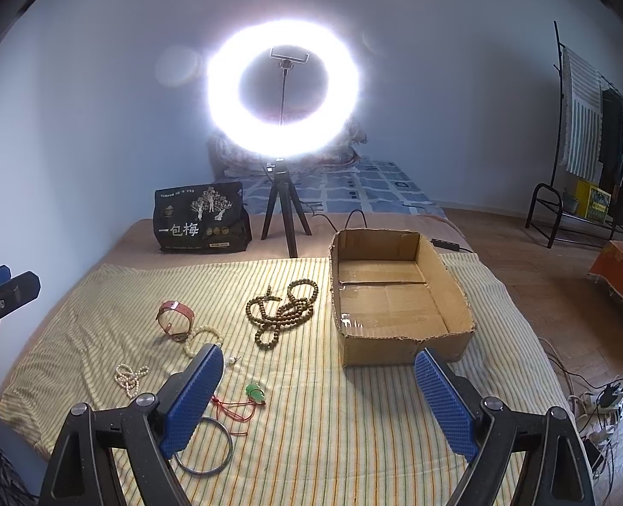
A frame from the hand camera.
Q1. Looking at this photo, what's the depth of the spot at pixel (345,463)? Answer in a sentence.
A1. The spot at pixel (345,463) lies at roughly 18.9 centimeters from the camera.

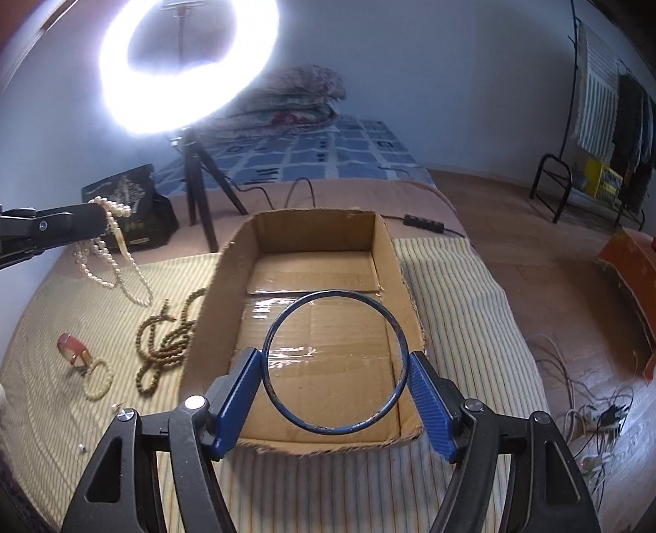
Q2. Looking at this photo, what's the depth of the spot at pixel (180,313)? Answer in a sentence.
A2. The spot at pixel (180,313) lies at roughly 27.6 centimeters from the camera.

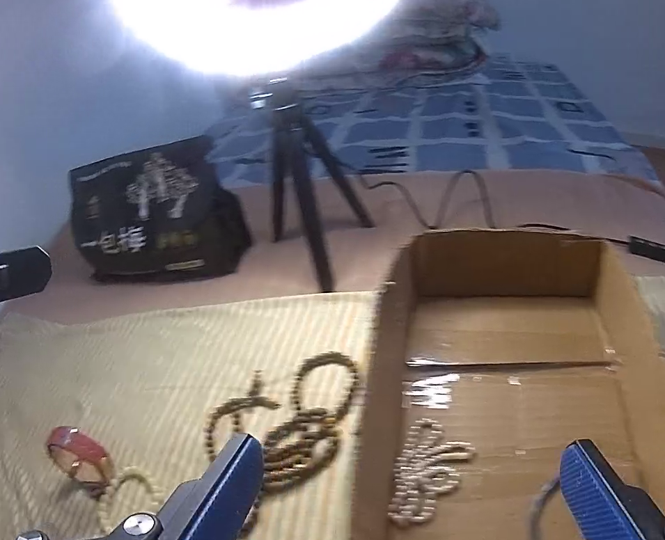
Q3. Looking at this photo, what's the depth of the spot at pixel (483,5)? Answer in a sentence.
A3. The spot at pixel (483,5) lies at roughly 87.8 centimeters from the camera.

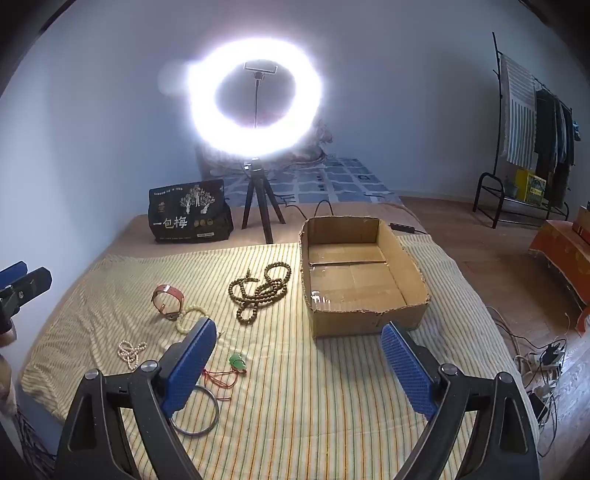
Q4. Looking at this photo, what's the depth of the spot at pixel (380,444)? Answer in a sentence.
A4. The spot at pixel (380,444) lies at roughly 16.7 centimeters from the camera.

